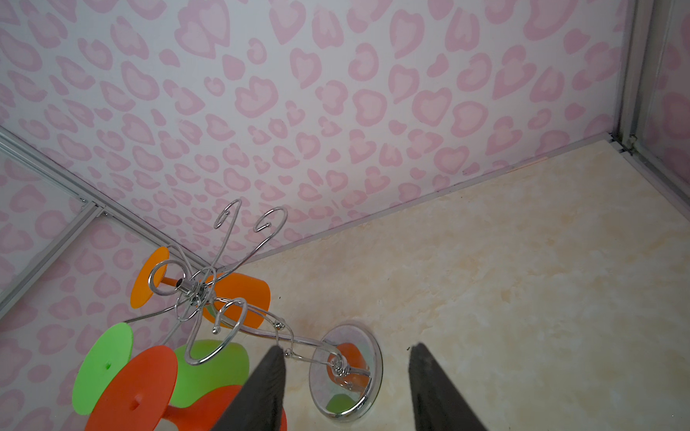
Operator: Could you estimate how far point (205, 372) is from the camera? A rough figure will do. Answer in a sentence.
Robot: Point (205, 372) sits 34 centimeters from the camera.
Operator: What's the depth to point (195, 117)? A rough figure will do. Answer in a sentence.
Robot: From where the picture was taken, point (195, 117) is about 57 centimeters away.
Operator: please estimate depth for point (212, 179)
A rough figure will do. Answer in a sentence.
Robot: The distance from the camera to point (212, 179) comes out to 68 centimeters.
Operator: Please tell me the depth of point (41, 132) as seen from the camera. A rough figure will do. Answer in a sentence.
Robot: Looking through the camera, point (41, 132) is about 62 centimeters away.
Operator: Could you check which is nearer to the camera, point (65, 134) or point (92, 4)? Answer in a sentence.
Robot: Of point (65, 134) and point (92, 4), the camera is closer to point (92, 4).
Operator: What's the depth of point (614, 173) in this frame? A rough figure will do. Answer in a sentence.
Robot: The photo places point (614, 173) at a depth of 44 centimeters.
